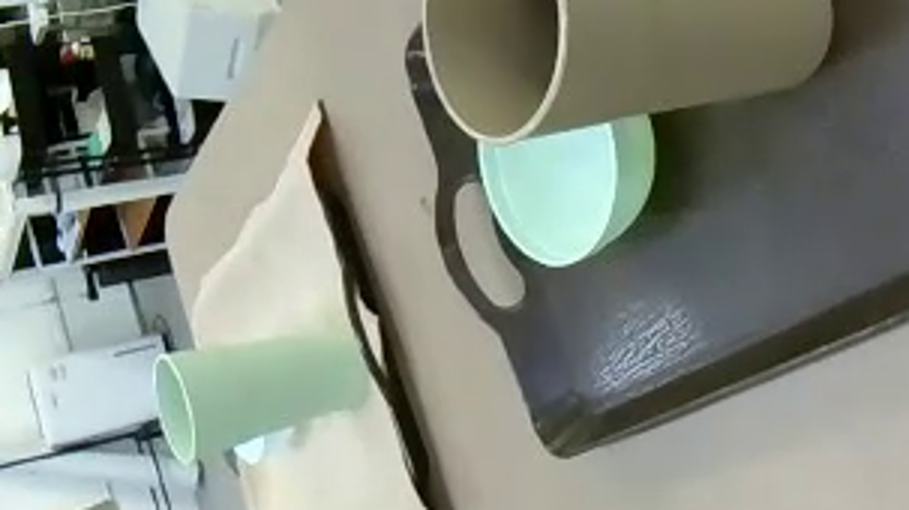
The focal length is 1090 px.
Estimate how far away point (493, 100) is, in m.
0.413
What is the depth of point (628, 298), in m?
0.593
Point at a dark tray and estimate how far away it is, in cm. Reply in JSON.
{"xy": [817, 211], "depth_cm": 47.1}
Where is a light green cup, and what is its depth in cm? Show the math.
Location: (223, 397)
Endpoints: (161, 412), (359, 353)
Span in the image = √((359 − 161)² + (412 − 353)²) = 207 px
Real span ≈ 16.3 cm
Distance from the camera = focal length × real span / span in the image = 1090 × 16.3 / 207 = 85.8 cm
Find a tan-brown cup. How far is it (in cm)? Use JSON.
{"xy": [703, 22], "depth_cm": 38.3}
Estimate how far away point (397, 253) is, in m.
0.799
